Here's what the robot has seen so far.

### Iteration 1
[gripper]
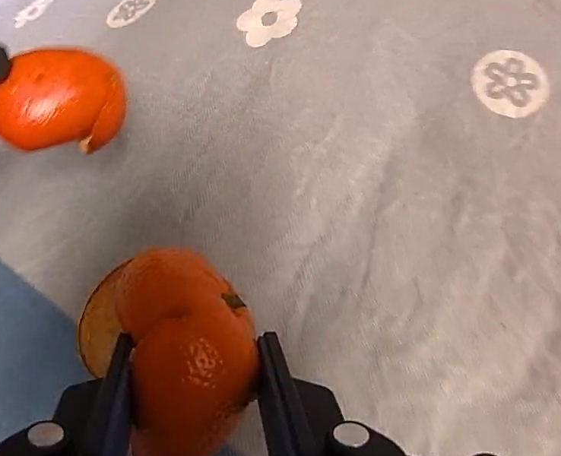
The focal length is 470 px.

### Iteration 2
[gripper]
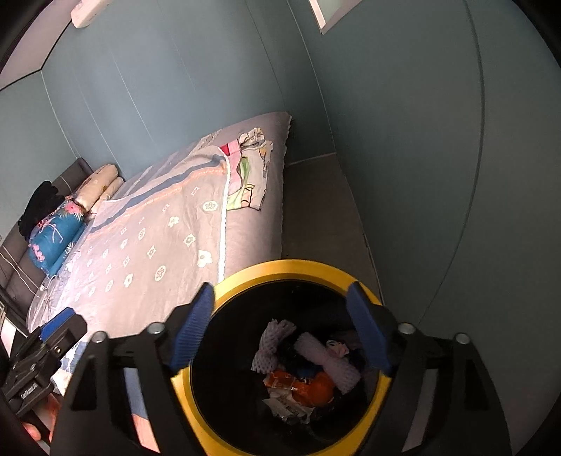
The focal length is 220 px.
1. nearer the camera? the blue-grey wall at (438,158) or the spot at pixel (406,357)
the spot at pixel (406,357)
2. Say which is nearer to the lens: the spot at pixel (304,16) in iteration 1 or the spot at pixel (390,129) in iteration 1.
the spot at pixel (390,129) in iteration 1
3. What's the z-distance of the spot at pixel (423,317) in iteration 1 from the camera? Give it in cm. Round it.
19 cm
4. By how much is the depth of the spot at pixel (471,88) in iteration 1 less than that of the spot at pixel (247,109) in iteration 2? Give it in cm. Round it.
121 cm
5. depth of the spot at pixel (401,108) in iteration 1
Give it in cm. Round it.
24 cm
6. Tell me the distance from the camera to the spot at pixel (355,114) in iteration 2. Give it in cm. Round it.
56 cm
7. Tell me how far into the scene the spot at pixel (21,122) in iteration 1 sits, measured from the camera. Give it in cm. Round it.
16 cm
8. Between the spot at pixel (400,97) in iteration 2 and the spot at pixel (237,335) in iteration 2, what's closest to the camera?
the spot at pixel (400,97) in iteration 2
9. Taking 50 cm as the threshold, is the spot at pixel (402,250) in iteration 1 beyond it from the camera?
no
